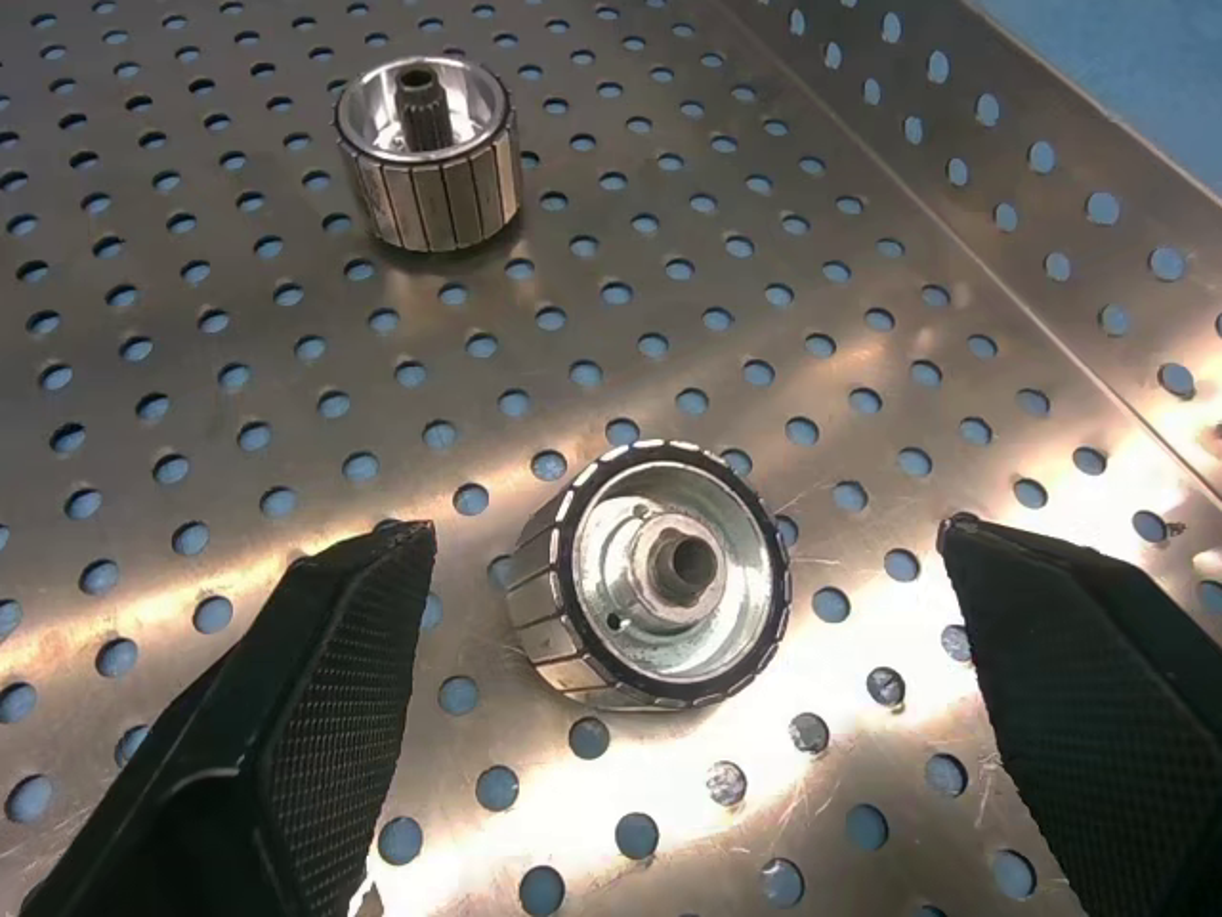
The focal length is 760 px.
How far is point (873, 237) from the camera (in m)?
0.194
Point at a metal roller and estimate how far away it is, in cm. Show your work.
Pixel: (426, 125)
Endpoints: (409, 57), (457, 248)
Apparent size = √((457 - 409)² + (248 - 57)²) = 197 px
True size ≈ 4.5 cm
Distance from the camera = focal length × true size / apparent size = 760 × 4.5 / 197 = 17.4 cm
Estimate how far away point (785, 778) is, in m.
0.132
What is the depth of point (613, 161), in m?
0.205
